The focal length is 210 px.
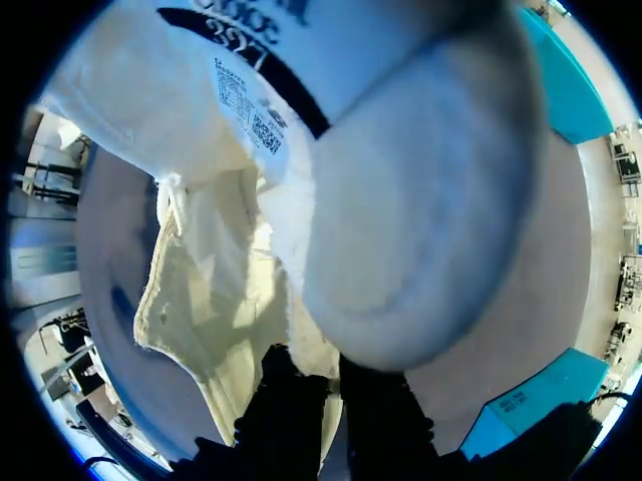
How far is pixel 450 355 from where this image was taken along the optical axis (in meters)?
0.165

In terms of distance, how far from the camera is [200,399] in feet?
0.517

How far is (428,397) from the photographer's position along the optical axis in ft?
0.542

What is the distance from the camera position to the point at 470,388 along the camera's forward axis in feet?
0.551

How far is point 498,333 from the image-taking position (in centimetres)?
16.6

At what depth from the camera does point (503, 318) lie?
0.540 feet

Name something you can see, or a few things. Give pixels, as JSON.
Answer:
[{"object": "shoe", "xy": [420, 200]}]
